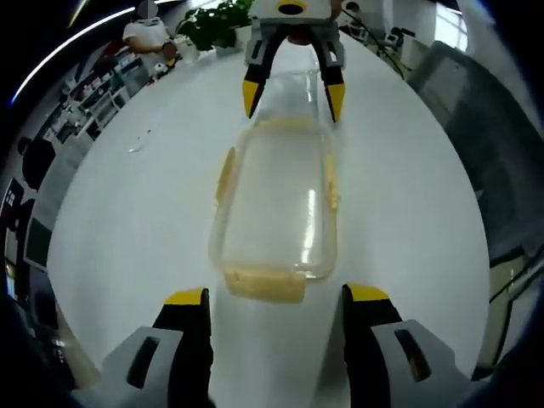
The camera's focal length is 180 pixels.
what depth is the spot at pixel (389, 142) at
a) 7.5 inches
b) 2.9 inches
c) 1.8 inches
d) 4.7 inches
a) 7.5 inches

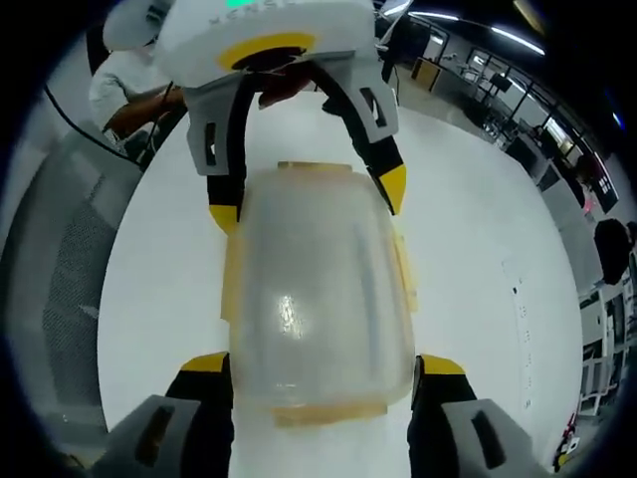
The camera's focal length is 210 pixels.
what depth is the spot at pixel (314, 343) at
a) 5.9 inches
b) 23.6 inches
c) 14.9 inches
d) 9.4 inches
a) 5.9 inches

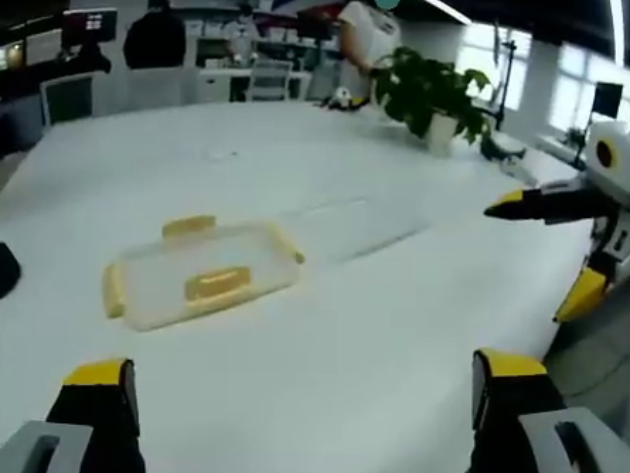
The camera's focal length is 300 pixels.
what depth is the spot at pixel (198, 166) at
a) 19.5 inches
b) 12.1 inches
a) 19.5 inches

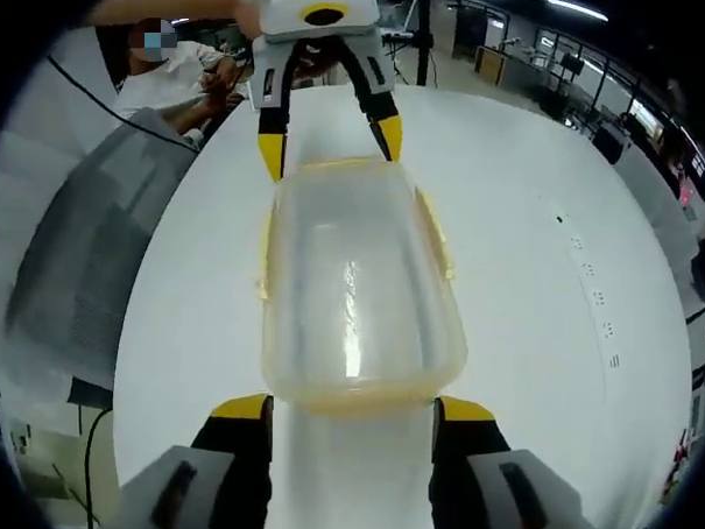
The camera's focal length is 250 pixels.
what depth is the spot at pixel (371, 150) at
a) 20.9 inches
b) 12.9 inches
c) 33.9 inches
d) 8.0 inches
b) 12.9 inches

